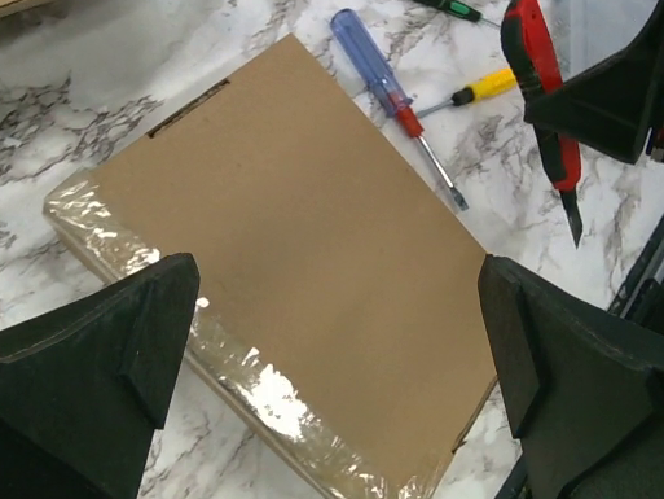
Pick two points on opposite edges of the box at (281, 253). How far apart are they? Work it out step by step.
Physical size ≈ 25.4 cm
Opposite edges: (167, 125), (456, 449)
Size in the image = sqrt((456 - 167)^2 + (449 - 125)^2) = 434 px
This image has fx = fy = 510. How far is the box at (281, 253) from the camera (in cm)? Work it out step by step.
Distance = focal length * physical size / size in the image = 510 * 25.4 / 434 = 29.8 cm
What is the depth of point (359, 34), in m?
0.417
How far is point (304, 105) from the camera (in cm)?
32.2
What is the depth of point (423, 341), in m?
0.315
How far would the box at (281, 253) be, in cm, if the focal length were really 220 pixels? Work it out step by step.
Distance = focal length * physical size / size in the image = 220 * 25.4 / 434 = 12.9 cm
